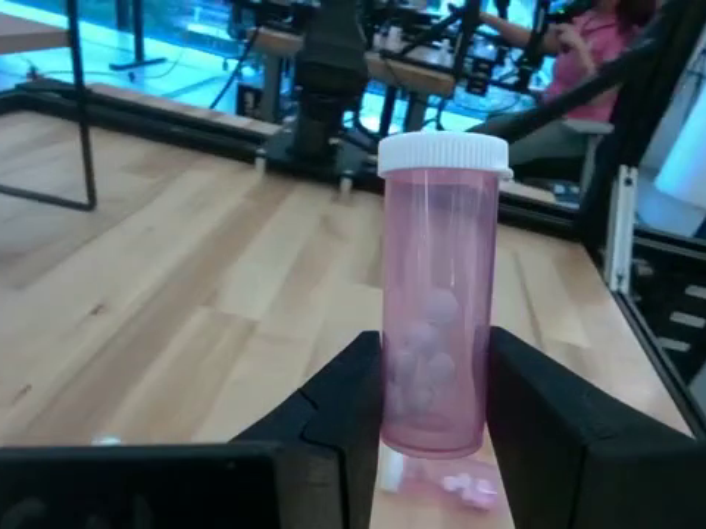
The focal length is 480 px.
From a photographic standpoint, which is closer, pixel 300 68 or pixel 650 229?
pixel 300 68

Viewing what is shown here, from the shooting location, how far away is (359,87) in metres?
0.55

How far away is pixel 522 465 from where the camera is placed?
76mm

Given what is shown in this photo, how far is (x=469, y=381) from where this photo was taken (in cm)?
9.1

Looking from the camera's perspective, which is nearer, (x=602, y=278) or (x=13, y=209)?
(x=13, y=209)

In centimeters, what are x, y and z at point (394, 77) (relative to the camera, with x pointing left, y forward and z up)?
(-15.2, 170.7, 67.2)

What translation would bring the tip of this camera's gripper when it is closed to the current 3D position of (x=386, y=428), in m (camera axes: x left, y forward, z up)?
(0.011, -0.014, -0.013)

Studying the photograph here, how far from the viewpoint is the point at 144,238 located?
0.41 metres

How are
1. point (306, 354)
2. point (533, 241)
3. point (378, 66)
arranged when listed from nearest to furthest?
point (306, 354) < point (533, 241) < point (378, 66)

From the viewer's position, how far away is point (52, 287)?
338mm

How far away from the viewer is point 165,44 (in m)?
3.95

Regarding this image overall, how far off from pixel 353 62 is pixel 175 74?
3546 millimetres

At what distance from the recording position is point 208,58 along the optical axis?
3.96m

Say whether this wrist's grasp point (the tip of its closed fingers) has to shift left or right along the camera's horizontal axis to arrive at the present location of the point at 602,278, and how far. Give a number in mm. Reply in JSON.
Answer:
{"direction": "right", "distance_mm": 260}

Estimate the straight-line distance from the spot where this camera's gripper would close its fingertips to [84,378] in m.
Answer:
0.24

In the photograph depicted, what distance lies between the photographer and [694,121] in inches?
134.14

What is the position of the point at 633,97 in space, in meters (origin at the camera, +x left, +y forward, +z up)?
(-0.305, 0.497, 0.182)

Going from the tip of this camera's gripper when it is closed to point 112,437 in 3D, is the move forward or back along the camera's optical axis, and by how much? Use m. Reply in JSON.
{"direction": "forward", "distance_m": 0.138}

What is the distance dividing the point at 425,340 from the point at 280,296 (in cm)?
29.6

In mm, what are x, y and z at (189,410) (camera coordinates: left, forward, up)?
(90, 268, -81)

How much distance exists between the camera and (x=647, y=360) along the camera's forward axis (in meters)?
0.39

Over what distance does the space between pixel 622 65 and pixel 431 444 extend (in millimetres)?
537

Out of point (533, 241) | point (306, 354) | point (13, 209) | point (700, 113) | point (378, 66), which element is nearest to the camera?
point (306, 354)

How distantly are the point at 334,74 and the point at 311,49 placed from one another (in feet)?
0.12

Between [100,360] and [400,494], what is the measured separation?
0.19 m

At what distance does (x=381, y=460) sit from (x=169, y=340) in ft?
0.51
